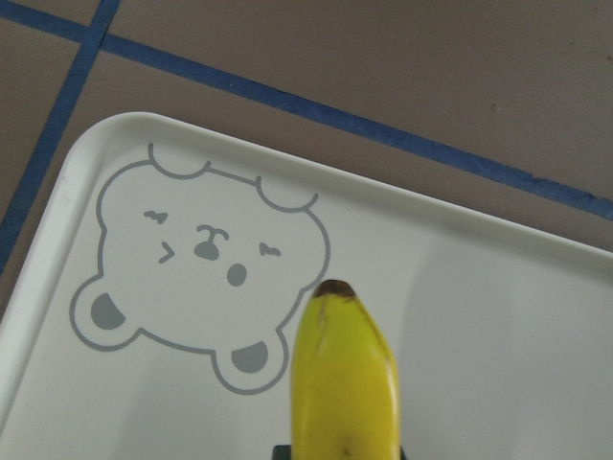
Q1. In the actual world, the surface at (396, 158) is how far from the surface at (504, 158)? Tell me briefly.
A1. Estimated: 5.5 centimetres.

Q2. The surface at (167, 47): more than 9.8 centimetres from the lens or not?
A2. Yes.

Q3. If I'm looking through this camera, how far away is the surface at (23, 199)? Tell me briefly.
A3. 21.1 centimetres or so.

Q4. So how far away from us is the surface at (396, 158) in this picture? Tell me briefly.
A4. Roughly 22.2 centimetres.

